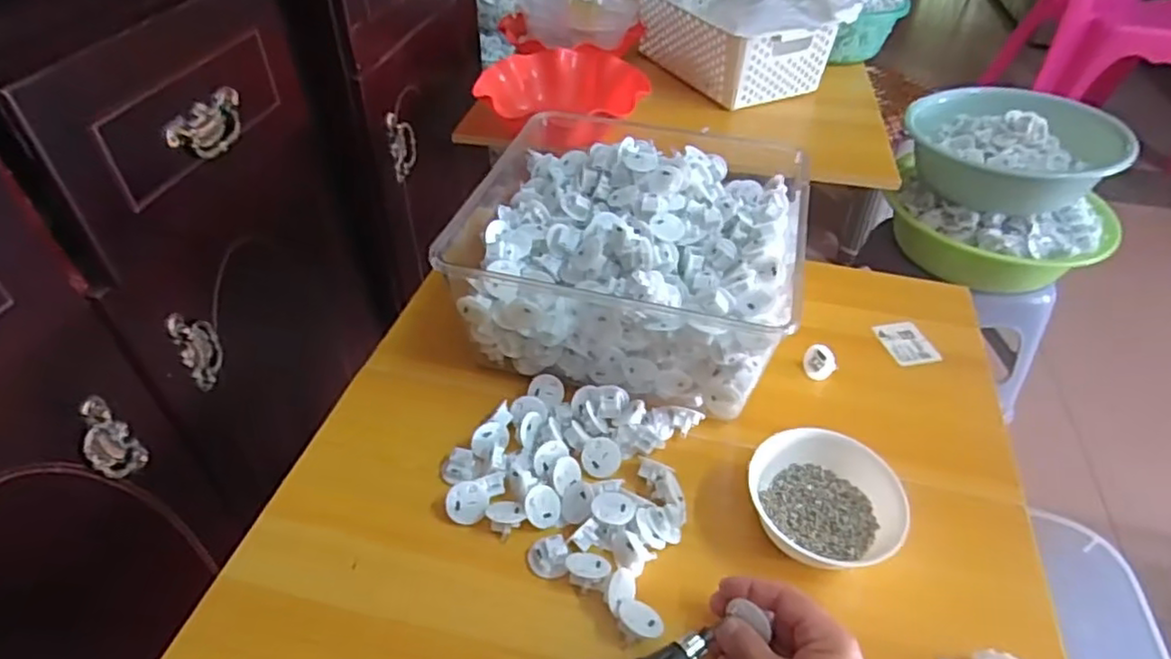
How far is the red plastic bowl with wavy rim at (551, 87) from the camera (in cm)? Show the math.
Edges: (473, 85), (650, 82)
Actual span ≈ 24.6 cm
Span in pixels = √((650 − 473)² + (85 − 82)²) = 177 px
Focal length ≈ 660 px
Distance from the camera = focal length × actual span / span in pixels = 660 × 24.6 / 177 = 91.7 cm
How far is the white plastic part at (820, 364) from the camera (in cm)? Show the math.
Edges: (819, 344), (819, 381)
Actual span ≈ 3.7 cm
Span in pixels = 381 − 344 = 37 px
Distance from the camera = focal length × actual span / span in pixels = 660 × 3.7 / 37 = 66.0 cm
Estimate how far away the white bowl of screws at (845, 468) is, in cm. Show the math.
Edges: (750, 498), (909, 498)
Actual span ≈ 12.5 cm
Span in pixels = 909 − 750 = 159 px
Distance from the camera = focal length × actual span / span in pixels = 660 × 12.5 / 159 = 51.9 cm
